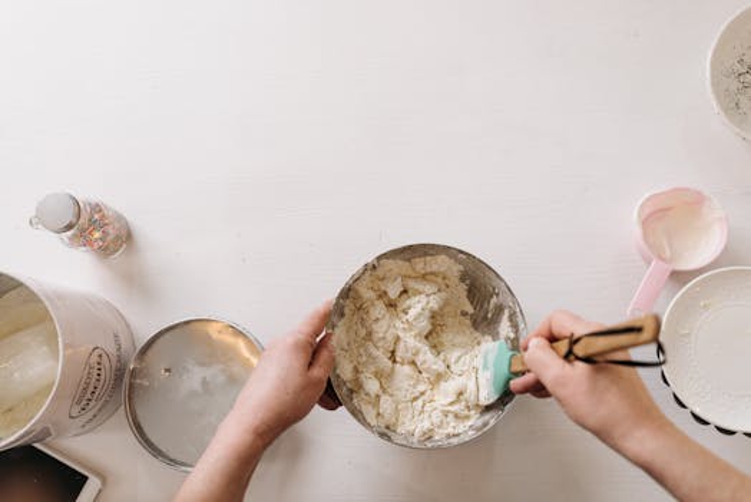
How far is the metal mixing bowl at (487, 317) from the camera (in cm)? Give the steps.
Endpoints: (425, 243), (425, 448)
Physical span ~ 26.5 cm
Span in the image = 448 - 243 = 205 px
Focal length ~ 570 px
Depth = focal length * physical span / span in the image = 570 * 26.5 / 205 = 73.7 cm
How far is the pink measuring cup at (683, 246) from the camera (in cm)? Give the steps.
Endpoints: (651, 194), (651, 311)
Physical span ~ 16.9 cm
Span in the image = 311 - 194 = 117 px
Depth = focal length * physical span / span in the image = 570 * 16.9 / 117 = 82.3 cm
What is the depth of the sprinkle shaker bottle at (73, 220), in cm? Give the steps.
Endpoints: (34, 209), (130, 238)
Physical span ~ 14.4 cm
Span in the image = sqrt((130 - 34)**2 + (238 - 209)**2) = 100 px
Depth = focal length * physical span / span in the image = 570 * 14.4 / 100 = 82.1 cm
